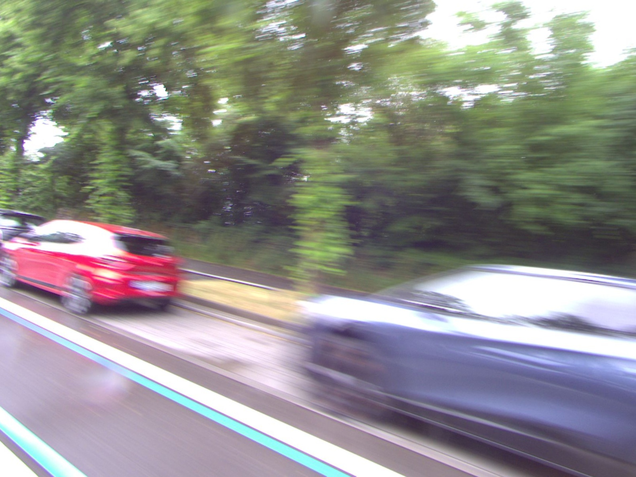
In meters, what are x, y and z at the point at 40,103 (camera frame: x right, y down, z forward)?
(-12.32, -5.78, 18.22)

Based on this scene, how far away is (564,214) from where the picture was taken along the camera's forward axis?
9.44 meters

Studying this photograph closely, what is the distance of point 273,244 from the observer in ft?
51.5

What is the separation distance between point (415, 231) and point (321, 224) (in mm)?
7485

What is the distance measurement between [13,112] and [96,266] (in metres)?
14.0

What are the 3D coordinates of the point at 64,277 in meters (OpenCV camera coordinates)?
(-4.11, 0.61, 6.56)

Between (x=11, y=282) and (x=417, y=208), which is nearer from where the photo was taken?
(x=11, y=282)

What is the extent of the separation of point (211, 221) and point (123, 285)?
475 inches

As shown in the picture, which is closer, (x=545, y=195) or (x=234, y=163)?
(x=545, y=195)

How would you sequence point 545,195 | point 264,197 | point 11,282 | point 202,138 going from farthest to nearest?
point 202,138 > point 264,197 > point 545,195 > point 11,282

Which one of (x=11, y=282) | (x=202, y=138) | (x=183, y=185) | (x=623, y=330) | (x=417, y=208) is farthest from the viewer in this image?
(x=183, y=185)

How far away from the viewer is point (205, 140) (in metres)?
16.8

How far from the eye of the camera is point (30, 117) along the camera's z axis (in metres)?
17.2

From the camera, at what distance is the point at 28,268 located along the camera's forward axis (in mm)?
7272

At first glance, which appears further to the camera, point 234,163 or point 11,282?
point 234,163

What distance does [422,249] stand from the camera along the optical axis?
41.8ft

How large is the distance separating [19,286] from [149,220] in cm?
1331

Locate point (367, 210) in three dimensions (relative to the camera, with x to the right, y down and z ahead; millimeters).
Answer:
(1788, -954, 13907)

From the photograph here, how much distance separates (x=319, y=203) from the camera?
797cm

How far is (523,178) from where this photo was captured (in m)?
10.2

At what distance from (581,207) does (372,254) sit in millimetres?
6091

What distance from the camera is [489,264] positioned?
35.8 feet

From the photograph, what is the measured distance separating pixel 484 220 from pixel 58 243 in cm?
1208
